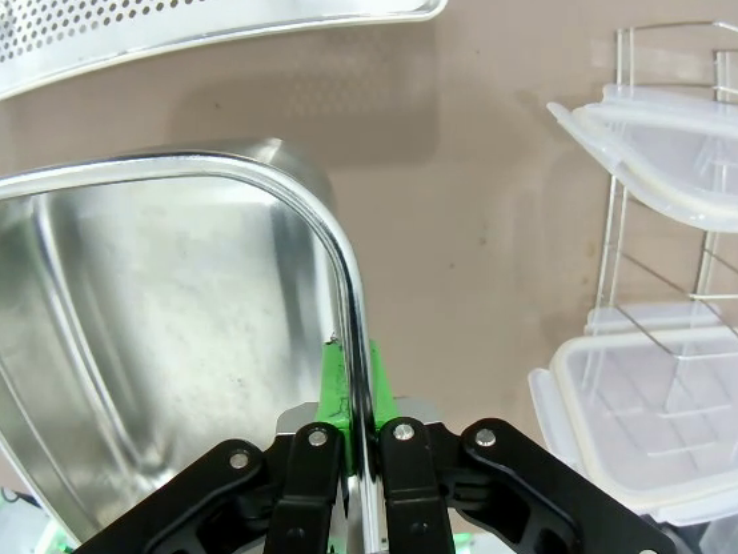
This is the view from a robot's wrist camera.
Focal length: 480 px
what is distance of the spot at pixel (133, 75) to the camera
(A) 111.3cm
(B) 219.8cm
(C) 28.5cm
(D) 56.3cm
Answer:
C
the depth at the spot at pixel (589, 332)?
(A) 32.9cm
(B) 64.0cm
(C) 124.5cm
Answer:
A
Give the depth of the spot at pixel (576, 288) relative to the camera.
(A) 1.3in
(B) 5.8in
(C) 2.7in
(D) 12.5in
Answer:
D
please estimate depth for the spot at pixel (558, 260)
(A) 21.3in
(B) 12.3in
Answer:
B
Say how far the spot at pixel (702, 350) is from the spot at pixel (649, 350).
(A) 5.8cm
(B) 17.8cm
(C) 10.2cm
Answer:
A
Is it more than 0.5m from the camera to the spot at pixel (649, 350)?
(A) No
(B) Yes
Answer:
A
